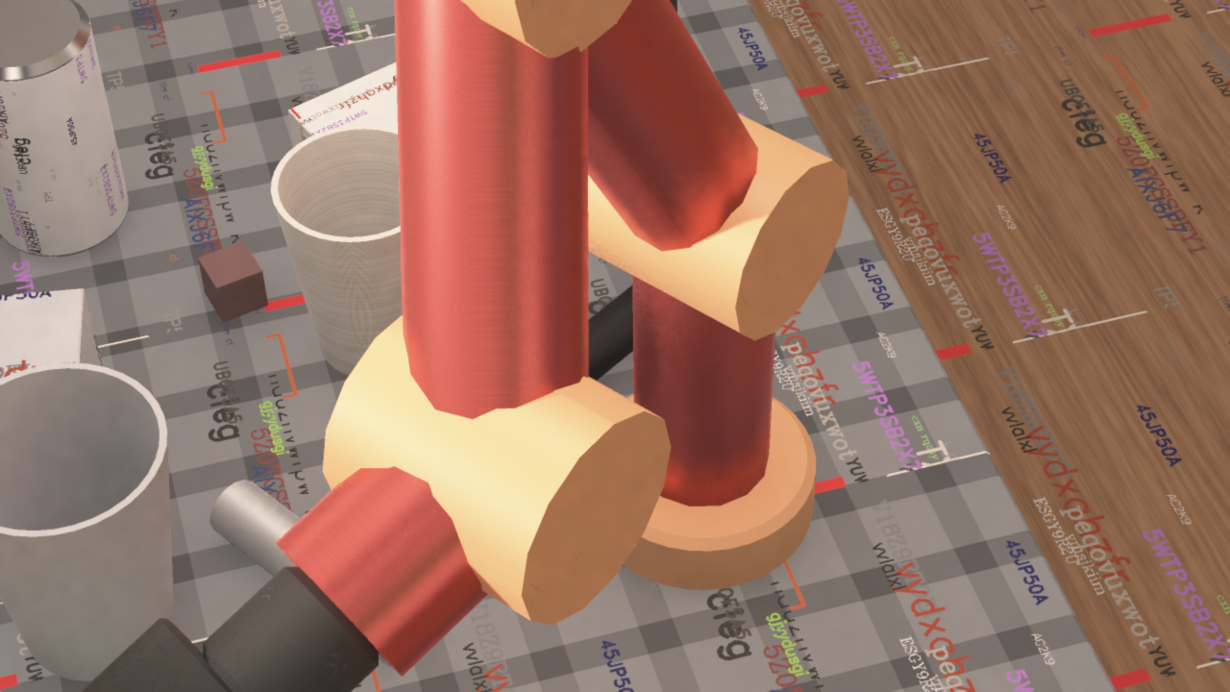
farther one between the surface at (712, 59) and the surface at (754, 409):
the surface at (712, 59)
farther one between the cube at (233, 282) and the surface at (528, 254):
the cube at (233, 282)
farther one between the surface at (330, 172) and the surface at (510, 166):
the surface at (330, 172)
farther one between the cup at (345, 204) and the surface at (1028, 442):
the surface at (1028, 442)
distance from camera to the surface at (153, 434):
0.992 meters
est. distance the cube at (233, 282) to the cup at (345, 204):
0.069 meters
